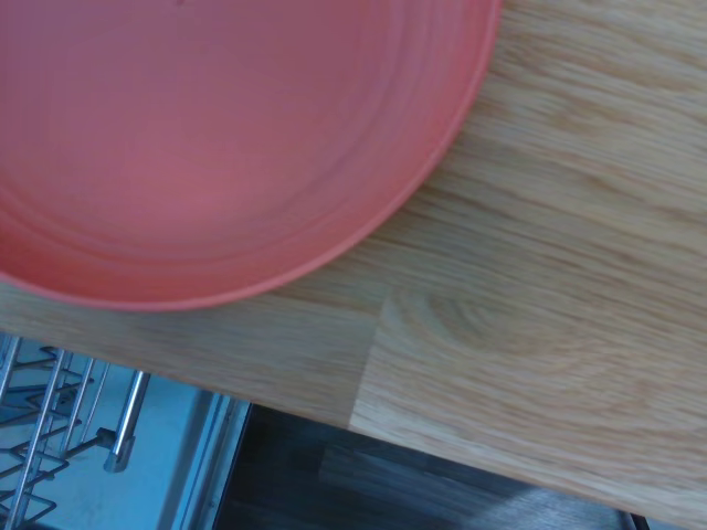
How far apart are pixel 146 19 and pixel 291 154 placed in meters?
0.08

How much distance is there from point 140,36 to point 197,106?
3.4 centimetres

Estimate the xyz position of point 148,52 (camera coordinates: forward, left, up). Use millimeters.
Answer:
(254, 82, 82)

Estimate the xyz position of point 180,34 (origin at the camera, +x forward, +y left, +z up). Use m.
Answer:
(0.254, 0.069, 0.089)

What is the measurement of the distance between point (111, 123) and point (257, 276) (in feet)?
0.30

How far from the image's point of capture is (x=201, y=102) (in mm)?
253

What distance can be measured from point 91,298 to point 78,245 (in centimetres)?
3.8

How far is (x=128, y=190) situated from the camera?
249 millimetres

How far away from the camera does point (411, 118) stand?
0.23 meters

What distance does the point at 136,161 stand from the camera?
0.25 metres

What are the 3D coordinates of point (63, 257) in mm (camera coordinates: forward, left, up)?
(225, 101, 4)

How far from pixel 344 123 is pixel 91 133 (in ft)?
0.31

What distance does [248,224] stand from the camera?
242mm

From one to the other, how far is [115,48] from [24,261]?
92mm

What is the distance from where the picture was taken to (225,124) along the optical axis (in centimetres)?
25.2

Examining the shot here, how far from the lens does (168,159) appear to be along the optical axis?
0.25m

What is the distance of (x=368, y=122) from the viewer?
246 millimetres

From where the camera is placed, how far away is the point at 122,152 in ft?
0.82
